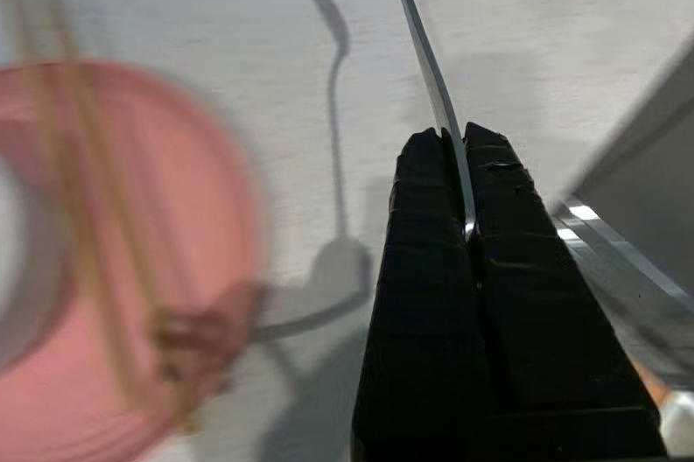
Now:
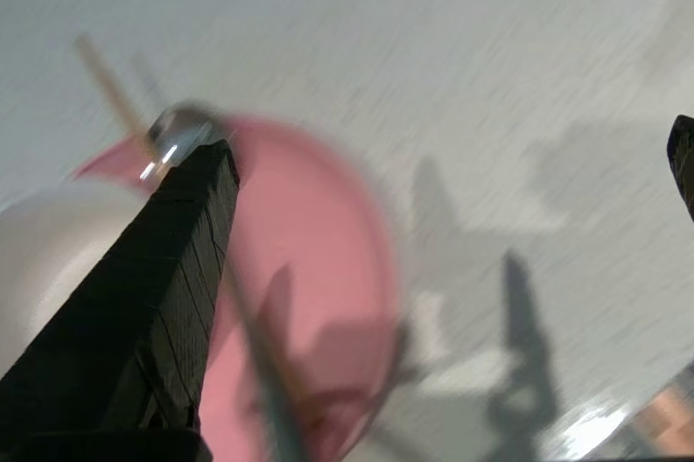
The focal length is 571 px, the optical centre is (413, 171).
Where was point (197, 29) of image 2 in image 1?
out of view
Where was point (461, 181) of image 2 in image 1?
[275, 117]
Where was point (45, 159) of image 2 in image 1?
out of view
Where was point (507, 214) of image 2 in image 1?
[321, 143]
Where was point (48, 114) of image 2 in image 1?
out of view
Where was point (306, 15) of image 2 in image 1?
out of view
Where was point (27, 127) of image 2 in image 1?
out of view
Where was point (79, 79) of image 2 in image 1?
out of view
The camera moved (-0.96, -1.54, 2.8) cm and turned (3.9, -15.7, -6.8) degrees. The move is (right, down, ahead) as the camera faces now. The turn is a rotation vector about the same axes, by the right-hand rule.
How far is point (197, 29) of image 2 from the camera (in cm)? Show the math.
Same point in image 1: out of view, so can't triangulate
Estimated depth ≈ 34.3 cm
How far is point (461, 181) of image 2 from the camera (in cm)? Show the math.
Same point in image 1: (275, 117)
Lens distortion: small
Without the rotation = (275, 117) rotated by (-3.9, 15.7, 6.8) degrees = (439, 151)
Parallax in y = 151 − 181 = -30 px
Pixels from centre = 151 − 171 = -20 px
Depth = (focal length × move down − pixels from centre × move ahead) / parallax = (571 × (-1.54) − (-20) × 2.8) / (-30) = (-879.34 − (-56)) / (-30) = -823.34 / (-30) = 27.4 cm
